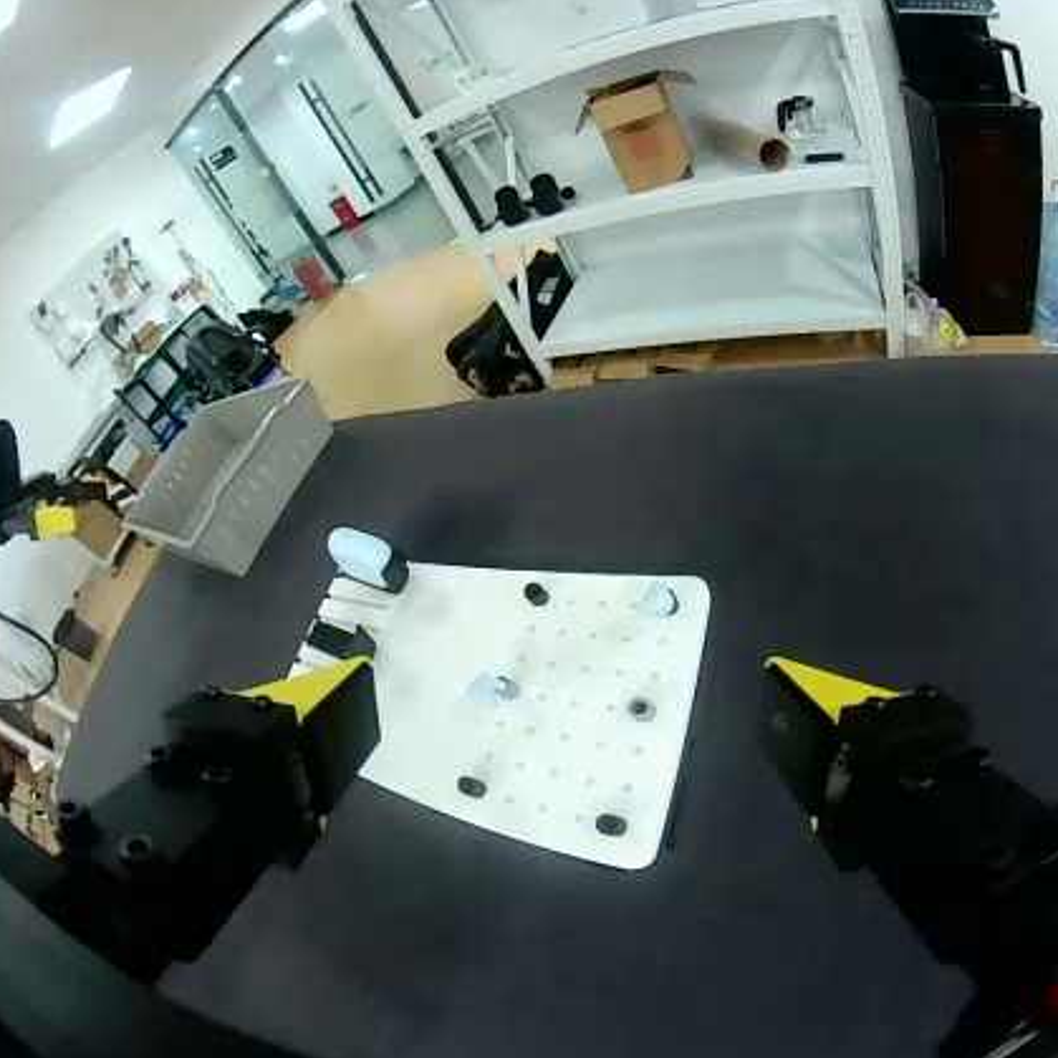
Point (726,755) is 0.000 metres above the table.
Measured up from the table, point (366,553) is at 0.047 metres.
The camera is 0.260 metres above the table.
